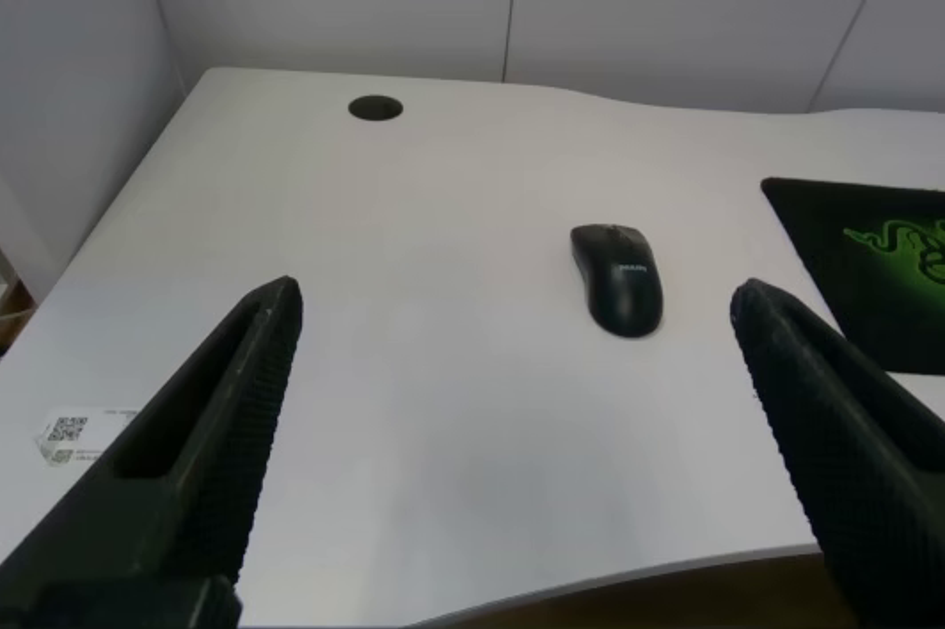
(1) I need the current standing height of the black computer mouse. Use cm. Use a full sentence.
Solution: The black computer mouse rises 3.1 centimeters from the work surface.
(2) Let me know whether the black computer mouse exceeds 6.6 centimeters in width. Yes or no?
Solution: No
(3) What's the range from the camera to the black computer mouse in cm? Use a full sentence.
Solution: From the lens, the black computer mouse is about 40.9 centimeters away.
